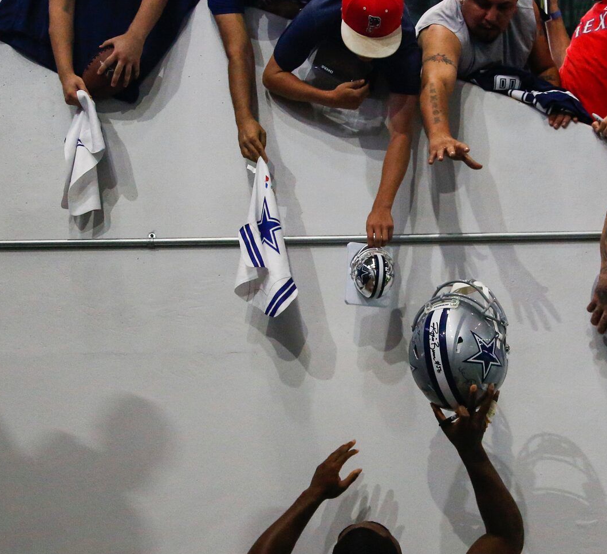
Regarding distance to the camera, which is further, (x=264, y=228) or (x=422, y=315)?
(x=264, y=228)

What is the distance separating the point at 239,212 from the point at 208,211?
113mm

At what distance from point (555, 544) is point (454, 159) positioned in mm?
1362

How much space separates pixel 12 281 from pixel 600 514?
224 centimetres

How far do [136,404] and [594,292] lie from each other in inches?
64.6

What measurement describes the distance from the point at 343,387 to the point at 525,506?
75cm

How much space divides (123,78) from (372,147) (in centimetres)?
92

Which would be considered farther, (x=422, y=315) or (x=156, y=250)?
(x=156, y=250)

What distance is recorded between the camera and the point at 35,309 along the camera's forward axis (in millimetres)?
3317

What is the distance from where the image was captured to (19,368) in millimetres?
3271

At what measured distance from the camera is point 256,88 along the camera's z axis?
3.42 m

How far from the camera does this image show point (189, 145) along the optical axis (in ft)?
11.2

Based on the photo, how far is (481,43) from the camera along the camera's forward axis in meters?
3.35

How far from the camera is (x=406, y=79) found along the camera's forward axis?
3218mm

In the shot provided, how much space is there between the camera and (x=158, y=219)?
11.0 ft

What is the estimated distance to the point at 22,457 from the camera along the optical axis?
125 inches

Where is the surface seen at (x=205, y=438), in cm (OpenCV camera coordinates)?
(-34, 56, 315)

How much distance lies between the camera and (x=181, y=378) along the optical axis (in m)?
3.22

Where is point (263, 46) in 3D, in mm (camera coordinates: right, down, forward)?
(-143, -866, 3435)

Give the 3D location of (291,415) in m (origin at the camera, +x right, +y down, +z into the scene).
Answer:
(-0.04, 0.49, 3.14)
